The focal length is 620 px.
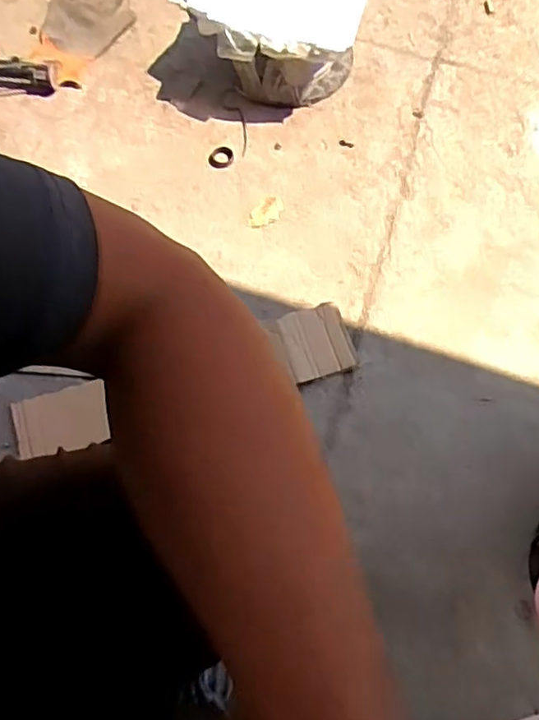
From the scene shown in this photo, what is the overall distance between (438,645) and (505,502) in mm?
193

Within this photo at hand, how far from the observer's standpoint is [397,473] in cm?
79.8

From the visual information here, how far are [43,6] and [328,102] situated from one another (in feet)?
1.634

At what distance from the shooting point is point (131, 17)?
3.459 feet

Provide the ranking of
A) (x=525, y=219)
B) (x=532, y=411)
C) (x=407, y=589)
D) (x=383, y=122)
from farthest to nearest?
(x=383, y=122)
(x=525, y=219)
(x=532, y=411)
(x=407, y=589)

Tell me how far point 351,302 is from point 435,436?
0.219 meters

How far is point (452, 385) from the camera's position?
32.74 inches

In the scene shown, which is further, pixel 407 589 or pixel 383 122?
pixel 383 122

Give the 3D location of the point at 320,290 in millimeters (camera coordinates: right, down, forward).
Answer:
(73, -98, 880)

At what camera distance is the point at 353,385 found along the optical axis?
0.830 m

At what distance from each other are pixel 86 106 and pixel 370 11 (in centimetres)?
57.9

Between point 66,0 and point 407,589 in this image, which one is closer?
point 407,589

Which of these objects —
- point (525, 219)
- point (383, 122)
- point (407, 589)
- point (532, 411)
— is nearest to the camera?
point (407, 589)

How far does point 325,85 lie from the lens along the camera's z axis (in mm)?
1048

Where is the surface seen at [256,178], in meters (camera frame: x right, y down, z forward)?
(-0.019, -0.280, 0.962)

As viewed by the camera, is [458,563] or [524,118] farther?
[524,118]

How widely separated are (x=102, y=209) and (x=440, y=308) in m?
0.676

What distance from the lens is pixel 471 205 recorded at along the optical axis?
0.956m

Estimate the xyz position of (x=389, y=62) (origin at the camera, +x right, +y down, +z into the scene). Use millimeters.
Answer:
(216, -538, 1118)

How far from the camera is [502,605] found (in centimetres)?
73.1

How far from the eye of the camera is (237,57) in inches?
35.78

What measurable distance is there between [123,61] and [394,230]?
1.749ft

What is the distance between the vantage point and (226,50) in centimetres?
92.0
